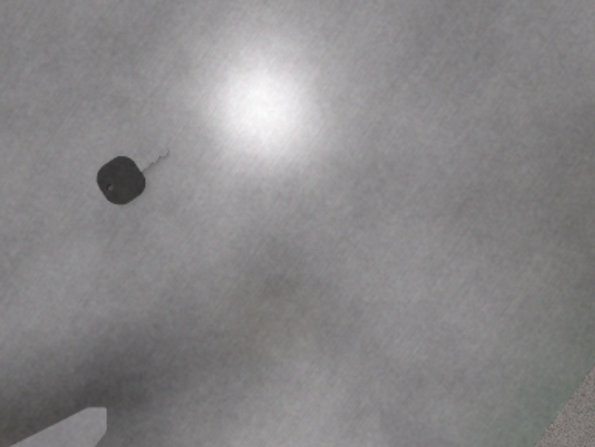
Prompt: How much farther into the scene does the point at [163, 8] lie than the point at [54, 399]? Reply in plain English.
Response: Roughly 31 mm farther from the camera.

Prompt: How far off is the point at [329, 370] from whoever took this picture? Reply in plain English.
Response: 208 mm or so.

Prompt: So how far away from us is the key located at [125, 177] in this picture? Reply in plain English.
Response: 212 mm from the camera.

Prompt: What's the distance from my viewpoint to the point at [484, 427]? Reply in plain English.
Response: Approximately 209 mm.

Prompt: Find the depth of the point at [550, 155]. Reply in plain English.
Response: Roughly 229 mm from the viewpoint.

Prompt: Camera-to-point at [456, 324] range? Reply in plain English.
Response: Depth: 215 mm.

Prompt: Let me know the depth of the point at [189, 341]. Reply in plain English.
Response: The depth is 205 mm.

